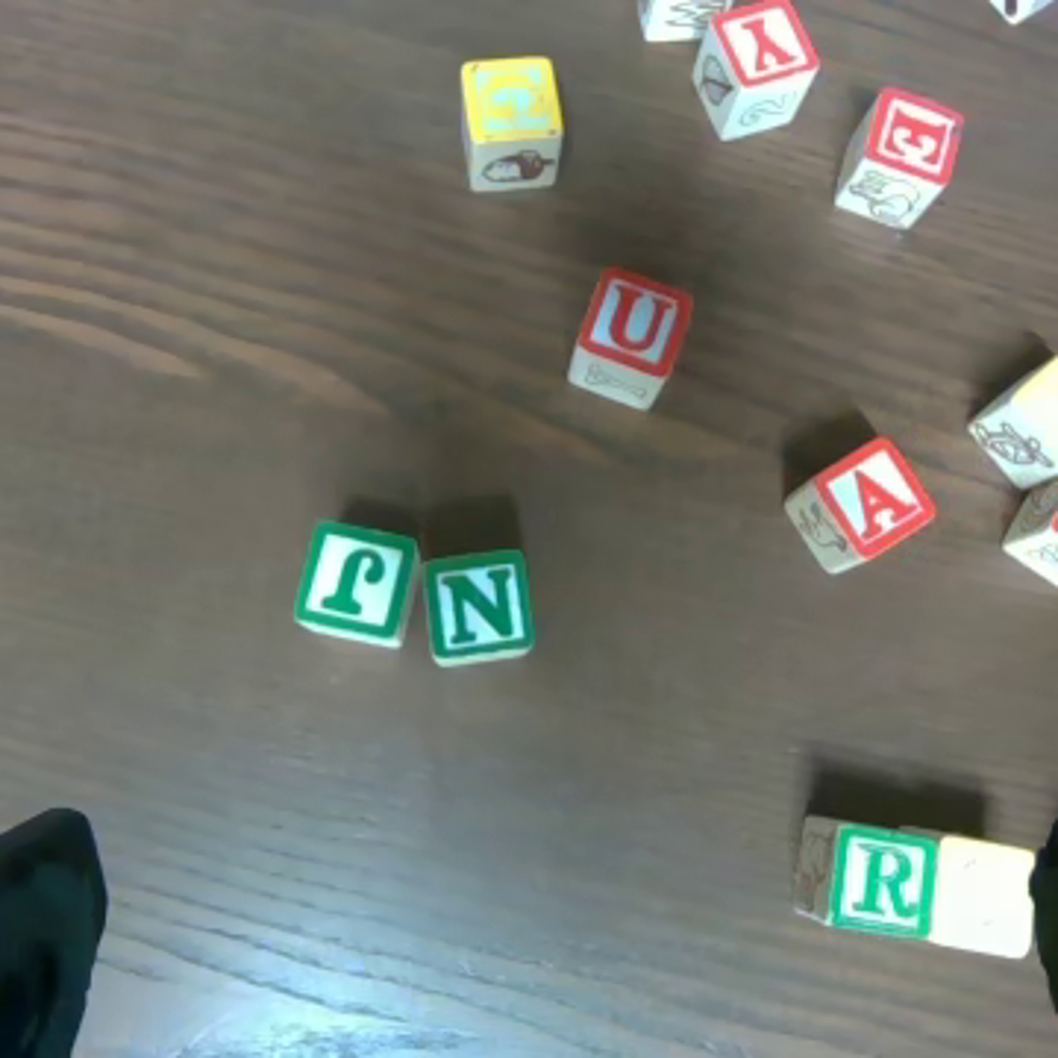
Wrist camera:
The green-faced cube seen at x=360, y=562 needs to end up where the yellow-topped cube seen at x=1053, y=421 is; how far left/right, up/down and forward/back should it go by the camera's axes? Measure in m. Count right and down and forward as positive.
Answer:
(0.214, -0.044, 0.029)
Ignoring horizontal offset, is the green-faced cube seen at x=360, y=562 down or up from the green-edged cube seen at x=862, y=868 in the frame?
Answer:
up
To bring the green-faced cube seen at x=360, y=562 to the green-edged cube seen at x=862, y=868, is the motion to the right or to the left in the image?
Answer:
right
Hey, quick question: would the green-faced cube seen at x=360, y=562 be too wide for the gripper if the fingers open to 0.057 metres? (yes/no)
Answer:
no
